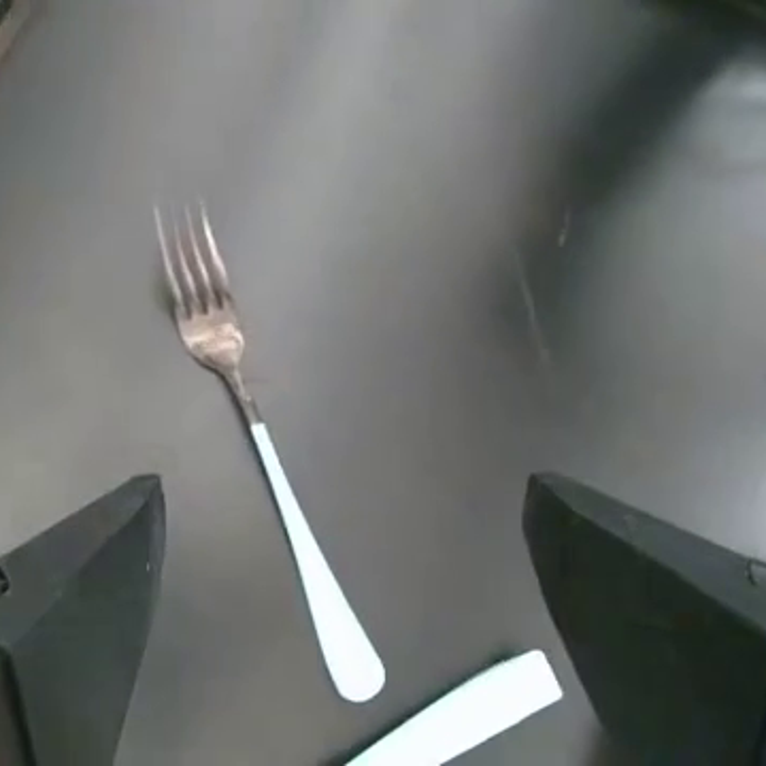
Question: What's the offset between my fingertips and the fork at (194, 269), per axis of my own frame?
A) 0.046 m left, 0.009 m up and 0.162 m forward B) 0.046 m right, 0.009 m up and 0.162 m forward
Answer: A)

